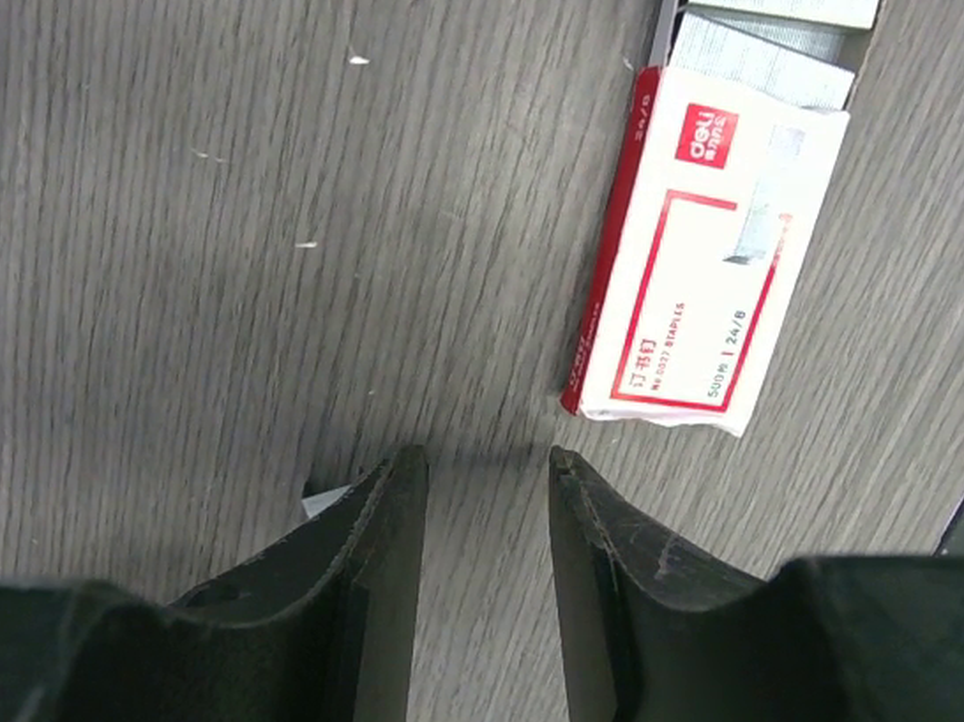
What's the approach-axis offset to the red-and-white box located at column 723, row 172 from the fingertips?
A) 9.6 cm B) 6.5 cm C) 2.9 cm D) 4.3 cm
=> C) 2.9 cm
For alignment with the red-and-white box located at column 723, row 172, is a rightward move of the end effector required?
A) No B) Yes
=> B) Yes
